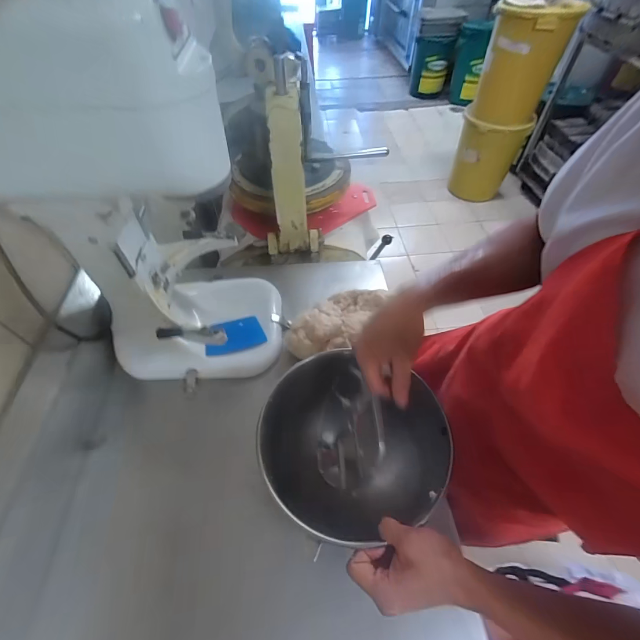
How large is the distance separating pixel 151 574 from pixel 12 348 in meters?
0.46

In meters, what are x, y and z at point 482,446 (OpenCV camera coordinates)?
(0.232, 0.181, 0.460)

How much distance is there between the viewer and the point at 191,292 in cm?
78.0

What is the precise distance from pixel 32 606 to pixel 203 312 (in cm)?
53.4

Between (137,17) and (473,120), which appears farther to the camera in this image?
(473,120)

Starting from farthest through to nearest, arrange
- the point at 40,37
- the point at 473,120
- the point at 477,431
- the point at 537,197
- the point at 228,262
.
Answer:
1. the point at 537,197
2. the point at 473,120
3. the point at 228,262
4. the point at 477,431
5. the point at 40,37

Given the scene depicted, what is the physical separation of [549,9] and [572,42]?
0.36 metres

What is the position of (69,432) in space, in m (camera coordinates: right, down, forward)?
(-0.462, 0.207, 0.594)

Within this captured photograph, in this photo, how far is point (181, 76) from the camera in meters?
0.33

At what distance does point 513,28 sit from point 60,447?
96.46 inches

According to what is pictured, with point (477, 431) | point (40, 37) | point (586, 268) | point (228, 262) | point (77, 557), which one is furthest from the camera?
point (228, 262)

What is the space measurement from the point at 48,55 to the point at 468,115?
2.39 metres

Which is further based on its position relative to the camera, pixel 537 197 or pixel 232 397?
pixel 537 197

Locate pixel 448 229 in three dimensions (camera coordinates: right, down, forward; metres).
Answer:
(0.883, -0.624, 2.213)

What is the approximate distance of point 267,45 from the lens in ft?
2.64

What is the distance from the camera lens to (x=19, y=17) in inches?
10.98

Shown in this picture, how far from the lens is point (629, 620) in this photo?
12.02 inches

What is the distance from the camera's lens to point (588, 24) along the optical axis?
1.65m

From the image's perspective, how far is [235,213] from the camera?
107.2cm

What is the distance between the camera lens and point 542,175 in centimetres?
228.1

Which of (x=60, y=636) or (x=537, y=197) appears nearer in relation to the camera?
(x=60, y=636)

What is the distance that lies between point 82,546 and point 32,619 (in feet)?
0.31

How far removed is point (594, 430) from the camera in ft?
0.72
